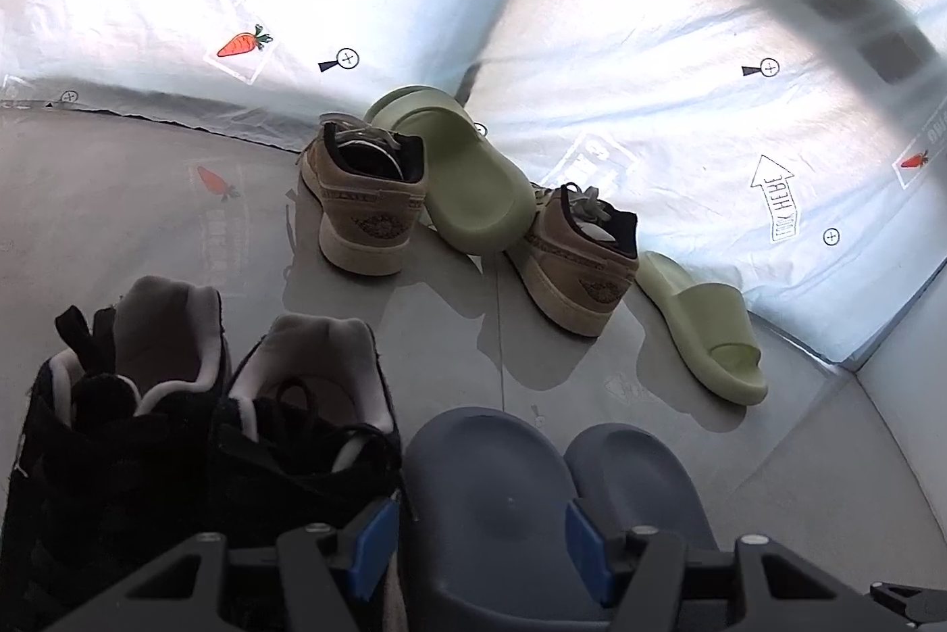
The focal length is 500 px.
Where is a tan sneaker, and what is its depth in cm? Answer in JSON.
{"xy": [574, 260], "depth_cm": 42.1}
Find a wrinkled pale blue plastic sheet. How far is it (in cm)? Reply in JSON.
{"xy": [791, 92], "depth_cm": 47.6}
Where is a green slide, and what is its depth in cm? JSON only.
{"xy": [709, 324], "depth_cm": 49.6}
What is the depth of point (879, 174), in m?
0.512
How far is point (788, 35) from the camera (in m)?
0.421
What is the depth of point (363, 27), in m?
0.465
